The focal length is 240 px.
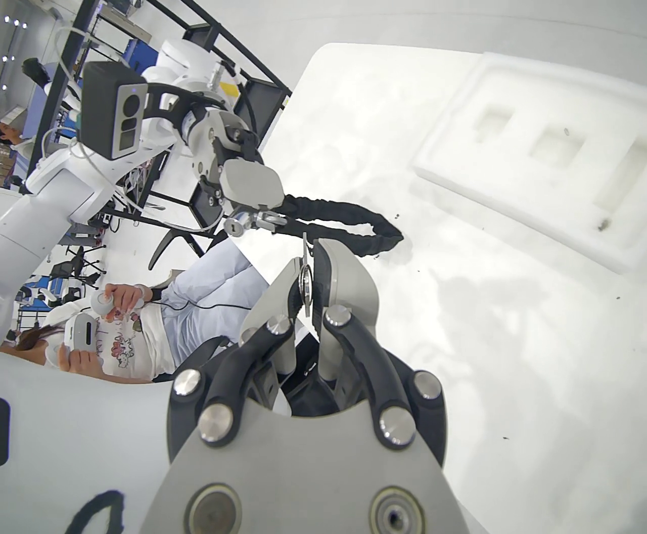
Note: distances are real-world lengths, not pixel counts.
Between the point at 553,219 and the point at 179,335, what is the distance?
952 mm

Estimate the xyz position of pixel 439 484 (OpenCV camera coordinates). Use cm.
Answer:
(2.6, 4.8, 4.7)

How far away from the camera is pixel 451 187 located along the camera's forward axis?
0.369 metres

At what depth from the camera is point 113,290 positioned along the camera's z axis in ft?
2.618

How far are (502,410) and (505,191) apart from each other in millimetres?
299

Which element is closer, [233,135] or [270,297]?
[270,297]

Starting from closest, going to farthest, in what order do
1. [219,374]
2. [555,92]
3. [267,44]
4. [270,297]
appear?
[219,374] → [270,297] → [555,92] → [267,44]

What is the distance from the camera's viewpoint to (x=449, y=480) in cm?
32.4

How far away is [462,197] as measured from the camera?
378 millimetres

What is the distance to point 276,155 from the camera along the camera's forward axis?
2.153ft

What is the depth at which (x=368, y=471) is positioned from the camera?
0.050m

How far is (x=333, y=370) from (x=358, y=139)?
518mm

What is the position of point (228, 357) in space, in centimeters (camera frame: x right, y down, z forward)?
(-2.6, 3.0, 7.1)

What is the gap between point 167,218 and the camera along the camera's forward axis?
2.494 m

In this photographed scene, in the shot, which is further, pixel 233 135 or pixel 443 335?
pixel 443 335

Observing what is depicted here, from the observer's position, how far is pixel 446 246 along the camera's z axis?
38.3 cm

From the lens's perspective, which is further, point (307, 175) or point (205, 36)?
point (205, 36)

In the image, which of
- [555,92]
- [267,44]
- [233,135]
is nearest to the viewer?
[233,135]

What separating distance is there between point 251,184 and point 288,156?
0.464 metres

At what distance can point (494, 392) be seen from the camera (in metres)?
0.316

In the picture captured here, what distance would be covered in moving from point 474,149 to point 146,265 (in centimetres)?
310.1

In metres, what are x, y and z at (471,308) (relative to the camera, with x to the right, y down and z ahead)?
(0.231, 0.078, 0.349)

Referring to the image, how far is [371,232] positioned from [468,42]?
1.128m
